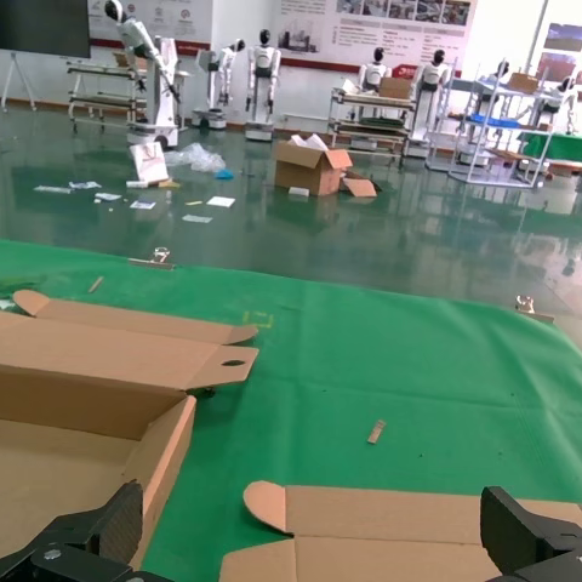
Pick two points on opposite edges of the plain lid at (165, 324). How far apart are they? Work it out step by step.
Actual size ≈ 28.6 cm
Edges: (15, 301), (250, 338)
Size in the image = √((250 - 15)² + (338 - 301)²) = 238 px
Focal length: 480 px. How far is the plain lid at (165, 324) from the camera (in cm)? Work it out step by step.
Distance = focal length · actual size / size in the image = 480 · 28.6 / 238 = 57.7 cm
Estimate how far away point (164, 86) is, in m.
5.255
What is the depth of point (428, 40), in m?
5.560
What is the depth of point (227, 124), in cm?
653.6
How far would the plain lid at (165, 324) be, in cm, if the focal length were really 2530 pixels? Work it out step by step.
Distance = focal length · actual size / size in the image = 2530 · 28.6 / 238 = 304.0 cm
